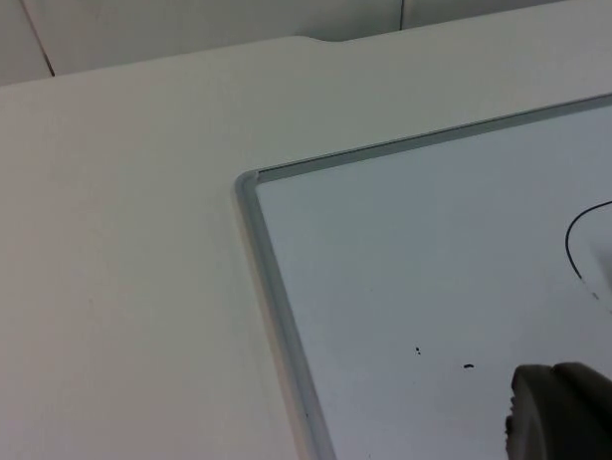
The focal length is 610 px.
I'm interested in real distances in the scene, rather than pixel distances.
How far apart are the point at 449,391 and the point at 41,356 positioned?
0.913 feet

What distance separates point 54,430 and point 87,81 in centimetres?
37.7

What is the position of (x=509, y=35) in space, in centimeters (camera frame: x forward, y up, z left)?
(65.8, 20.8, -21.7)

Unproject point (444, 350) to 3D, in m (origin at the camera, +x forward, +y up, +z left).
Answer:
(0.418, -0.083, -0.095)

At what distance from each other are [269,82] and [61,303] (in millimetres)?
301

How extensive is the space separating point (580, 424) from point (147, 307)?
0.39 metres

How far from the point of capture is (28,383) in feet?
1.35

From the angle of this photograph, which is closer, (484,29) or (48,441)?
(48,441)

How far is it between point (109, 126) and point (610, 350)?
46.4 centimetres

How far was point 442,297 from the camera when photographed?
1.463 ft

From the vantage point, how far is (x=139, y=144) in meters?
0.57

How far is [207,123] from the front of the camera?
584mm

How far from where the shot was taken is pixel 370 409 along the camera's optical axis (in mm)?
393

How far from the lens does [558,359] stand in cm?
41.0

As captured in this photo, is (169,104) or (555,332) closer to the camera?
(555,332)

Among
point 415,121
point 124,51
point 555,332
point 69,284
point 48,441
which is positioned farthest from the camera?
point 124,51

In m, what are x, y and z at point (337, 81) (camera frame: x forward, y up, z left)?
(0.620, 0.150, -0.032)

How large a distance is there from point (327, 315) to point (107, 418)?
0.529 feet

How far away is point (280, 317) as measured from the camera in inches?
17.31

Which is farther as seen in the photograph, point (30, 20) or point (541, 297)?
point (30, 20)

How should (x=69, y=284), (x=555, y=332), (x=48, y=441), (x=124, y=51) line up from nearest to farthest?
(x=48, y=441), (x=555, y=332), (x=69, y=284), (x=124, y=51)

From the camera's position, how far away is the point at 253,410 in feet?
1.30

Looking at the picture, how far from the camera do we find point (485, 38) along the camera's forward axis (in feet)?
2.15
